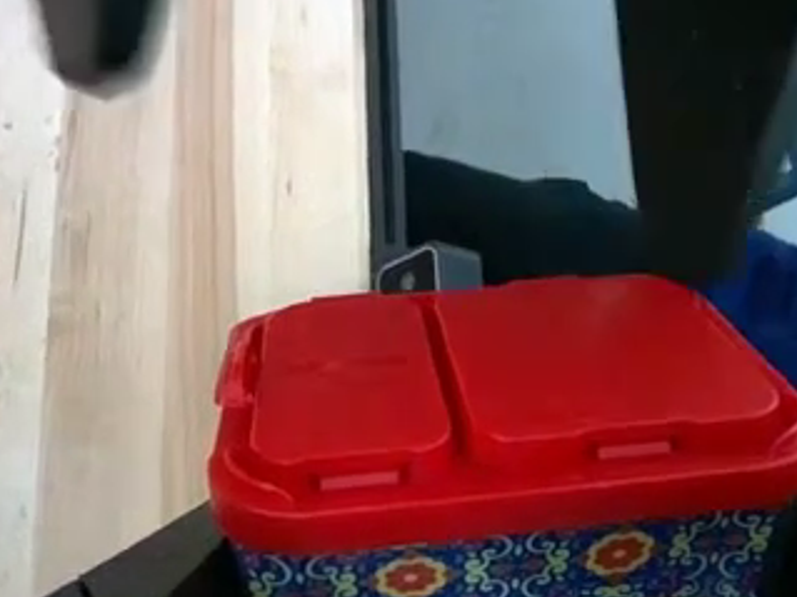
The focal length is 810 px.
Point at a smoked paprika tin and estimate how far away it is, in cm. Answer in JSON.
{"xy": [513, 460], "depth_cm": 8.3}
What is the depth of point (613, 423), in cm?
8.3
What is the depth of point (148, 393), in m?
0.315
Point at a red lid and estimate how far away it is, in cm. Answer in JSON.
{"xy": [545, 405], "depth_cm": 8.7}
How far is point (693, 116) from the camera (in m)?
0.119
